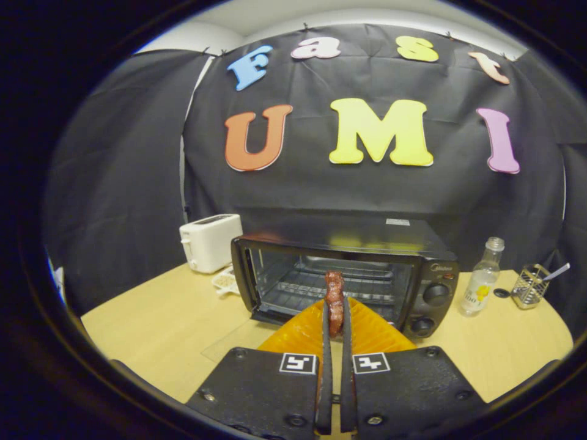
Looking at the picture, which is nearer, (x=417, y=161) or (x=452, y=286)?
(x=452, y=286)

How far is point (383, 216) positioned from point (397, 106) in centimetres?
46.3

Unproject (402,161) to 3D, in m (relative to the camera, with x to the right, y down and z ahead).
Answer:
(0.348, -0.223, 0.544)

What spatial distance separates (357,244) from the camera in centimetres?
27.8

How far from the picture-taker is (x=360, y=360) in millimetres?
54

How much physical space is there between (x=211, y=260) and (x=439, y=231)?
762 millimetres

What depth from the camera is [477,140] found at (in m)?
0.399

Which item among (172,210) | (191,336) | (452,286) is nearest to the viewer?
(452,286)

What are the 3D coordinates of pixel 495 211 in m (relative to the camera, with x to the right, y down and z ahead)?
(0.700, -0.043, 0.411)

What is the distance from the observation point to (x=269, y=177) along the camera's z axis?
2.373ft

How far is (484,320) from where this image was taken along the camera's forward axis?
0.679 feet

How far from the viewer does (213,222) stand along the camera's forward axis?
0.619 meters

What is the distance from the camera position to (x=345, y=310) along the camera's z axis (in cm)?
11.2

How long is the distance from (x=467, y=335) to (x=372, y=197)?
0.539m

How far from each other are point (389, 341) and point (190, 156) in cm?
107.1

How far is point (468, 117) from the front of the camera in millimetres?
396

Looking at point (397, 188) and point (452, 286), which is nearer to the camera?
point (452, 286)

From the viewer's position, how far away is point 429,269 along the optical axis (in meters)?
0.201

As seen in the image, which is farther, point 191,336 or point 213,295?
point 213,295

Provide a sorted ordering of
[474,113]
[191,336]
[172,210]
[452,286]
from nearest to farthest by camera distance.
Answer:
1. [452,286]
2. [191,336]
3. [474,113]
4. [172,210]

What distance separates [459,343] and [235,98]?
46.60 inches

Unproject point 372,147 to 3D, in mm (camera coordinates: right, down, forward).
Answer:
(251, -279, 577)

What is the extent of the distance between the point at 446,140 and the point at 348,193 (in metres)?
0.418
